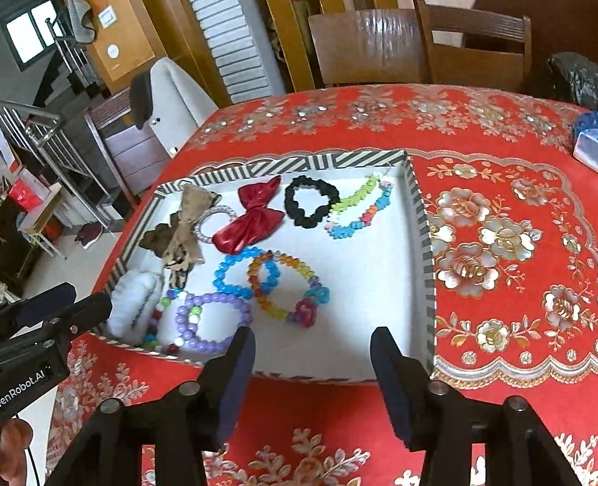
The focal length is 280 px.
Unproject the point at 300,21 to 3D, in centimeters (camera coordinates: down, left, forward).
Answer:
(-79.5, 0.4, 77.3)

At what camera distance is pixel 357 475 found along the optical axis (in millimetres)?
140

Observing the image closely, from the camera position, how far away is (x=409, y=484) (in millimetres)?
125

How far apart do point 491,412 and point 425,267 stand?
14.8 centimetres

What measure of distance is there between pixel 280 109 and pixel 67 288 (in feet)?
1.54

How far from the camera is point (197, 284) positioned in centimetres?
27.6

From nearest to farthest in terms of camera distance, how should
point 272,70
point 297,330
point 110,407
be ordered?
1. point 110,407
2. point 297,330
3. point 272,70

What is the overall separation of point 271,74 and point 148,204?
912mm

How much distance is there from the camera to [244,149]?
0.43 metres

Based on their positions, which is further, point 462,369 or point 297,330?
point 297,330

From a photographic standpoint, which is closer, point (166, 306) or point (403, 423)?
point (403, 423)

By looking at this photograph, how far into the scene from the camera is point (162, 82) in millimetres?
682

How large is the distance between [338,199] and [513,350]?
0.717 ft

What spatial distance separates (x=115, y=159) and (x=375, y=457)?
1.13 m

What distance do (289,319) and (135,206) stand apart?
1.01 m

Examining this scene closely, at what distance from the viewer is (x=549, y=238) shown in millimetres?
204

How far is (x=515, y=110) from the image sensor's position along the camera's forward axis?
0.35 meters

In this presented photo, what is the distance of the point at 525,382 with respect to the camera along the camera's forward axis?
0.14 m

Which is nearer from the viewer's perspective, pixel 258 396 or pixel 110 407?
pixel 110 407

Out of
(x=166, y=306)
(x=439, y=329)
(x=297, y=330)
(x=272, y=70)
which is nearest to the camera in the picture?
(x=439, y=329)

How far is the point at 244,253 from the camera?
280 millimetres

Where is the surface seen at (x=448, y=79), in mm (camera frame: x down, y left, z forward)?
(-511, -448, 667)

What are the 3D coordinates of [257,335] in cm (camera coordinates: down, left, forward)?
(7.8, 3.6, 22.5)
